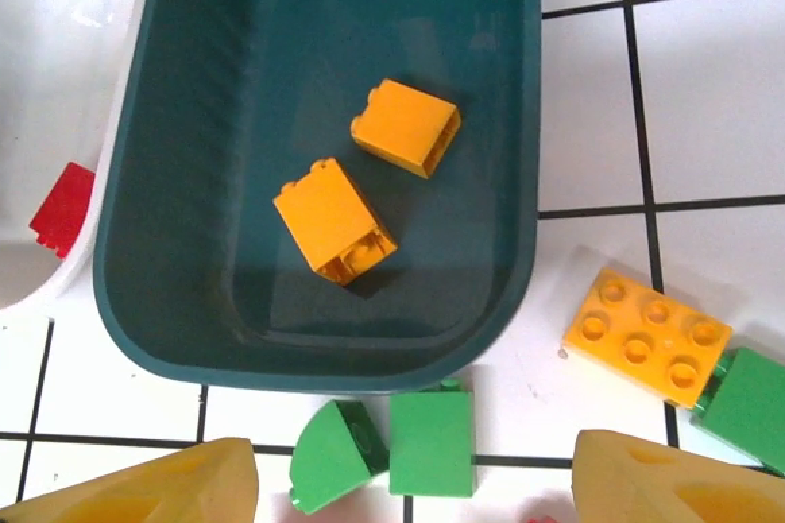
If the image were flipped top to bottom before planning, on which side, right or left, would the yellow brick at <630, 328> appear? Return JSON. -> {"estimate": "right"}
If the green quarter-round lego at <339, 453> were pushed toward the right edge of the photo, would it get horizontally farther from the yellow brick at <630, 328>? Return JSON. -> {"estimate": "no"}
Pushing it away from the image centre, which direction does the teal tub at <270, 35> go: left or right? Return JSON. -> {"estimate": "left"}
